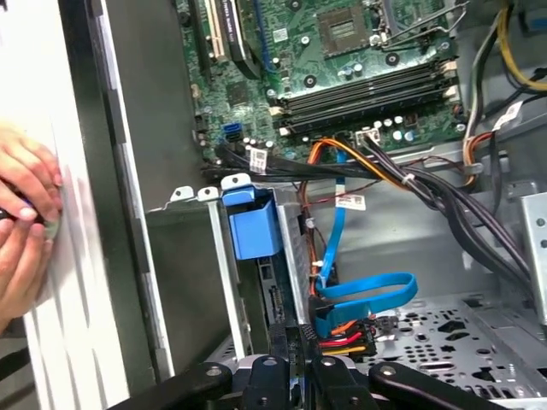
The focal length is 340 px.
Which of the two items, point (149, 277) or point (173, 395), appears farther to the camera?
point (149, 277)

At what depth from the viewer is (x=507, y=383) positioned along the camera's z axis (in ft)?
0.605

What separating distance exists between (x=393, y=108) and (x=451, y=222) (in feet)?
0.407

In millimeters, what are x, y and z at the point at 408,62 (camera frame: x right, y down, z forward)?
(122, -131, 299)

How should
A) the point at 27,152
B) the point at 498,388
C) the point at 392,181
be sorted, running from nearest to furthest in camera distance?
the point at 498,388 < the point at 392,181 < the point at 27,152

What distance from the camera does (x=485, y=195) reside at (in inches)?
9.66

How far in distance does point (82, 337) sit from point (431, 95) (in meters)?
0.462

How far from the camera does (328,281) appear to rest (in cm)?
28.6

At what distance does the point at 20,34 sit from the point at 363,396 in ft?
1.785

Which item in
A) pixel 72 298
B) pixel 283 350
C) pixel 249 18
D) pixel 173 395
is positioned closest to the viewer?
pixel 173 395

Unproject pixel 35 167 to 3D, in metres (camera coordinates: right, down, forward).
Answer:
(-0.270, -0.048, 0.382)

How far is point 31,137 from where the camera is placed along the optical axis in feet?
1.329

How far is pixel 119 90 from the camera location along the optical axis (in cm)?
19.7

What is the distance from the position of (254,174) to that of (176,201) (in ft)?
0.287

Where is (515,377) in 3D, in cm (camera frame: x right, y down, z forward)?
(13.6, 9.4, 18.7)

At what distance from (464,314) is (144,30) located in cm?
35.1

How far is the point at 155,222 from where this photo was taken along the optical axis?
245mm

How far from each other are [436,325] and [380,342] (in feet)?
0.168

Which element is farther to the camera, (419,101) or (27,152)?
(27,152)

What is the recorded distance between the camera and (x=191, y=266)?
0.286 m

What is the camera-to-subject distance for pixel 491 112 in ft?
0.951

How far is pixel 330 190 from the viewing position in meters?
0.293

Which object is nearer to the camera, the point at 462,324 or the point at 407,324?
the point at 462,324
